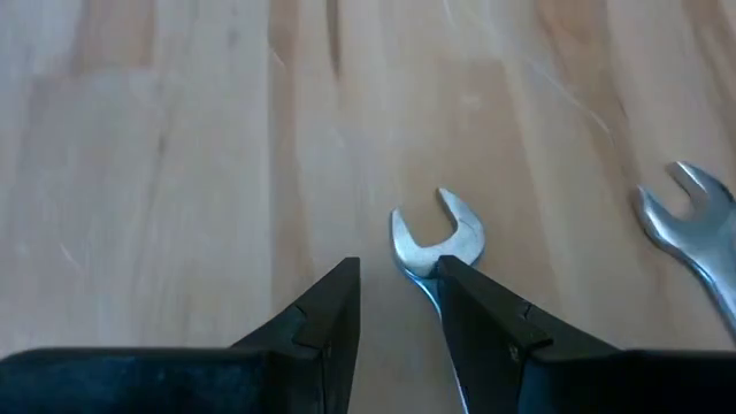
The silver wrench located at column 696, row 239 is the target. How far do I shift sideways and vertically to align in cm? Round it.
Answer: right: 9 centimeters, up: 1 centimeter
